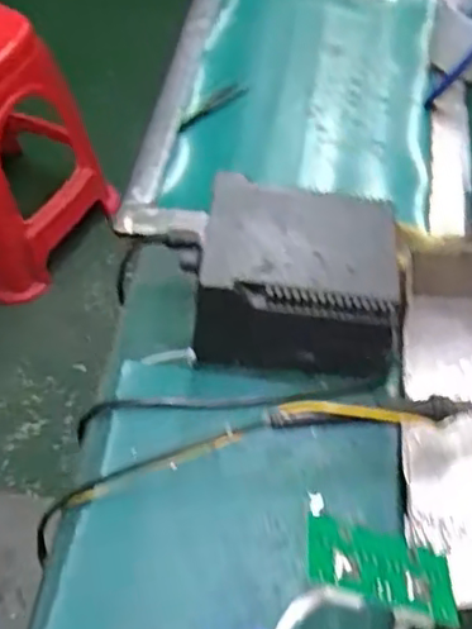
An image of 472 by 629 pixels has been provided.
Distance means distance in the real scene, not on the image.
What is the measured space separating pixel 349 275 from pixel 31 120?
1.386 m

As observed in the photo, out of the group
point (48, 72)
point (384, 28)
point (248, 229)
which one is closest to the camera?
point (248, 229)

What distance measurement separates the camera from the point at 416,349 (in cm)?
56.4

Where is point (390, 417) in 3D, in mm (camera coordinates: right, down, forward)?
(100, 66, 494)

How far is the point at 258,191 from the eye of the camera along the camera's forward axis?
57.0 cm

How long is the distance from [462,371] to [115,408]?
0.834 ft

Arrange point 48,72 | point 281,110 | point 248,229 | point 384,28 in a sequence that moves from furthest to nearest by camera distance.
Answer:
point 48,72
point 384,28
point 281,110
point 248,229

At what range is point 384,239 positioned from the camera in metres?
0.569

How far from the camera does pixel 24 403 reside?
1.479 metres

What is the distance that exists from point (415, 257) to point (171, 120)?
299 mm

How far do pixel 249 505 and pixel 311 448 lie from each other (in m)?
0.058

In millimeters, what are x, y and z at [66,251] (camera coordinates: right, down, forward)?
(-340, -126, 1621)

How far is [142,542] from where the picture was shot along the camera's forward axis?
504 millimetres

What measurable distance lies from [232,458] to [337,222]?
187 mm

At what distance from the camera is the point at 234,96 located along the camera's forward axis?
0.781 meters

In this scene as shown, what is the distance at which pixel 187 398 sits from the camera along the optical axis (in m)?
0.566

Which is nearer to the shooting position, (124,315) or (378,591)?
(378,591)

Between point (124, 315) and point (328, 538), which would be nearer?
point (328, 538)

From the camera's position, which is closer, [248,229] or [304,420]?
[304,420]

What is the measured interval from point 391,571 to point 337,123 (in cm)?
48.7

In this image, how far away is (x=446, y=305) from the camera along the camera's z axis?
0.606 m

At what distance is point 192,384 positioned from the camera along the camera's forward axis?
0.580 m

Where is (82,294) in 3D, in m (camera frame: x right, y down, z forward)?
(-0.309, -0.039, 1.619)
